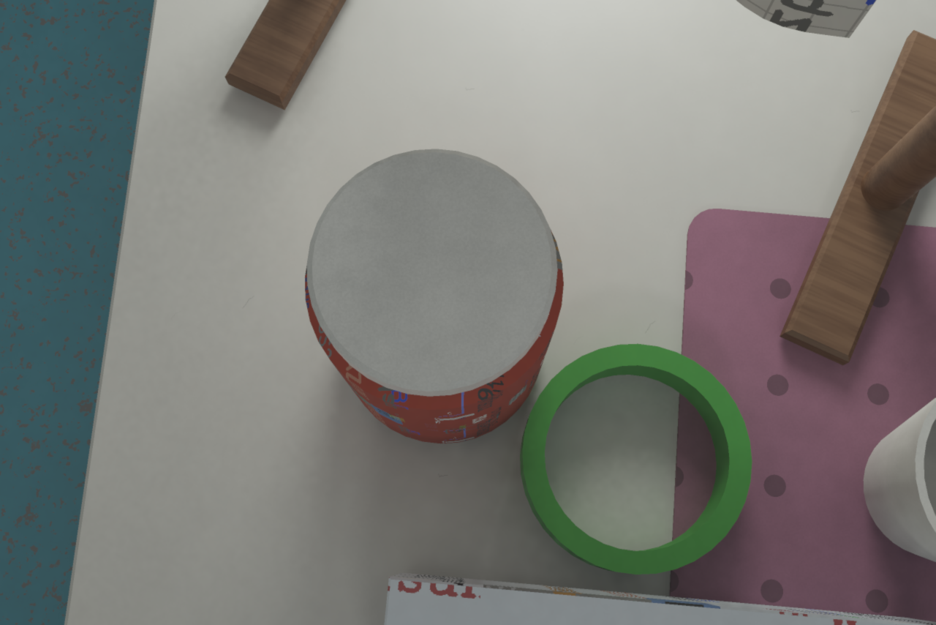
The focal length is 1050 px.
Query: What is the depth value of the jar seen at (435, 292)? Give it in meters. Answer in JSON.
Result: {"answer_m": 0.334}
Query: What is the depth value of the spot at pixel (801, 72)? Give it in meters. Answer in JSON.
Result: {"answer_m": 0.497}
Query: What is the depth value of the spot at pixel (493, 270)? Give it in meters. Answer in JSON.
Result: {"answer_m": 0.336}
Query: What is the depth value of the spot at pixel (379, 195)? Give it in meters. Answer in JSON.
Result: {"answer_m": 0.341}
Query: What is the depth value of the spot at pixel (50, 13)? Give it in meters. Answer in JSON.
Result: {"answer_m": 1.198}
